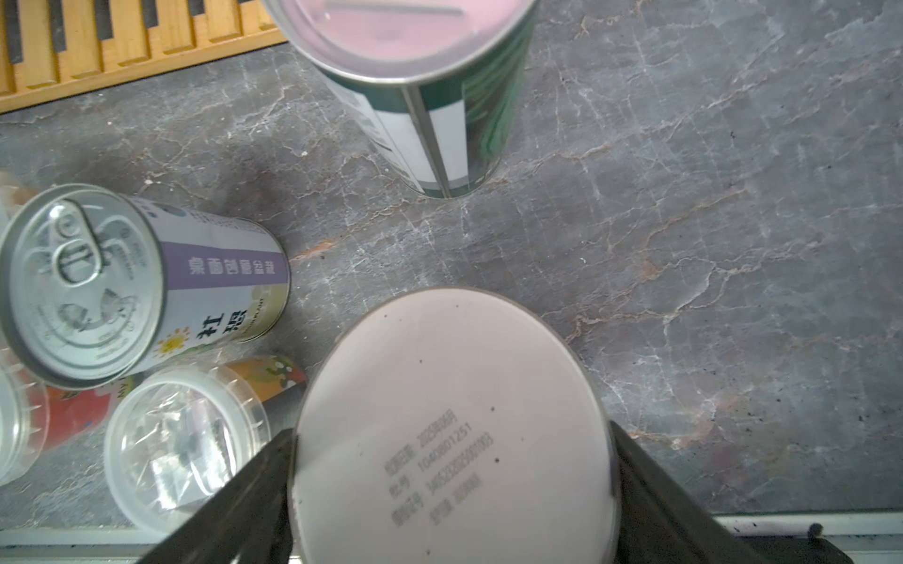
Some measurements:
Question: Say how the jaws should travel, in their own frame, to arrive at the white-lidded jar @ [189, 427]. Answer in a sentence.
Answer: Move 0.114 m left, 0.032 m down and 0.033 m forward.

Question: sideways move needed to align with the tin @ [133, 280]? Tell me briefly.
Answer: Approximately 0.124 m left.

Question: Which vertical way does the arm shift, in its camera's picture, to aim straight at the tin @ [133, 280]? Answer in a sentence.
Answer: The gripper should go up.

